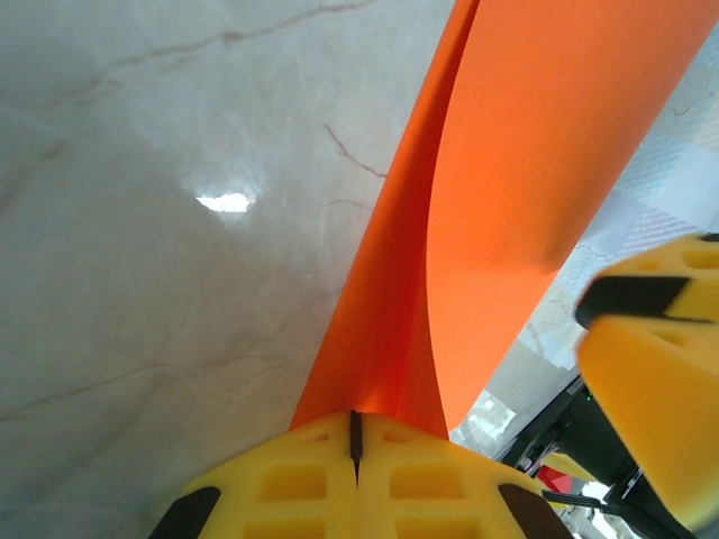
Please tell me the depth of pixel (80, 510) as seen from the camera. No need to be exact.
2 inches.

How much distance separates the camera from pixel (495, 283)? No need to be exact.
4 inches.

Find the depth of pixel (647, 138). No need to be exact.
5 inches.

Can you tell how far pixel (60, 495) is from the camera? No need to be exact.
2 inches.

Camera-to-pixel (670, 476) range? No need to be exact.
3 inches.

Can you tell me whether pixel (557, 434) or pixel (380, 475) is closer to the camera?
Pixel (380, 475).

